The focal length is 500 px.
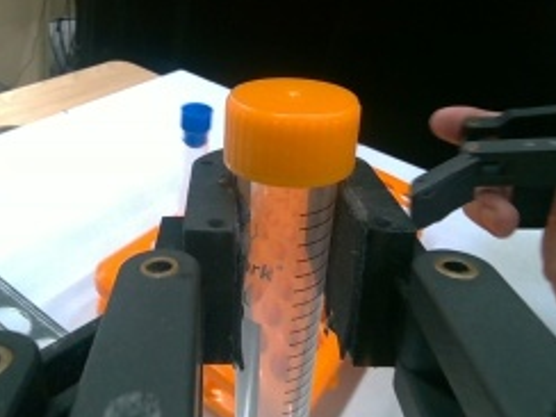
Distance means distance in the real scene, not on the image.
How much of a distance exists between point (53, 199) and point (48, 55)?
5.240 ft

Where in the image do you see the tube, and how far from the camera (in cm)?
[290,242], 9.1 cm

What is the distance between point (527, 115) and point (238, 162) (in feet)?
0.695

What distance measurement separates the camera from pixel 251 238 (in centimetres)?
9.2

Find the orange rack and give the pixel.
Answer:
[110,272]

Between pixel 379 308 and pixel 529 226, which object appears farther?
pixel 529 226

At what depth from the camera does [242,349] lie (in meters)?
0.101

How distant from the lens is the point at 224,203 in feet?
0.295

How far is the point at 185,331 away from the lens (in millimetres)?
61

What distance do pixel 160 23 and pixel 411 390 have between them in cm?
148.7

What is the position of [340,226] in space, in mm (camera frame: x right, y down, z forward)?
(11, 3, 92)

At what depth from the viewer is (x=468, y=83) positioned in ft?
3.457

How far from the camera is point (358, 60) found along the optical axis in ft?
3.757

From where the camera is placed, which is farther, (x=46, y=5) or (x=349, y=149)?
(x=46, y=5)

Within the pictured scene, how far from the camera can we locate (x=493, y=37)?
100.0 cm

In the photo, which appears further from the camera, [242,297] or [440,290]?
[242,297]

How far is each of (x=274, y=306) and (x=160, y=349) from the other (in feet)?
0.132

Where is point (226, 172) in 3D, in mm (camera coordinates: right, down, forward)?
(-11, -8, 103)

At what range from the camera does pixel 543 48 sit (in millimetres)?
969
